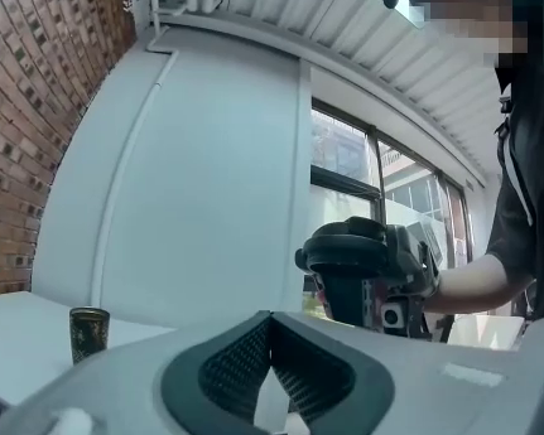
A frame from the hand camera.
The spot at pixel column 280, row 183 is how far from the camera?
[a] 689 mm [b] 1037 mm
b
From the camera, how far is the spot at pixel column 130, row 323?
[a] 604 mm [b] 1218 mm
a
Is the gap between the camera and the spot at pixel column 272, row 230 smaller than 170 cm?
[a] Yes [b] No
a
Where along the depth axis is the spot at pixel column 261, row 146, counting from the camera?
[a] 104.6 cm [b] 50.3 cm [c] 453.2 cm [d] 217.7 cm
a
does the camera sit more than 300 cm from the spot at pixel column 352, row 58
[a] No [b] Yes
a
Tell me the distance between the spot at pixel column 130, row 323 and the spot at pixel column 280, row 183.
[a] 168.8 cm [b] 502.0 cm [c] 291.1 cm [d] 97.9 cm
d
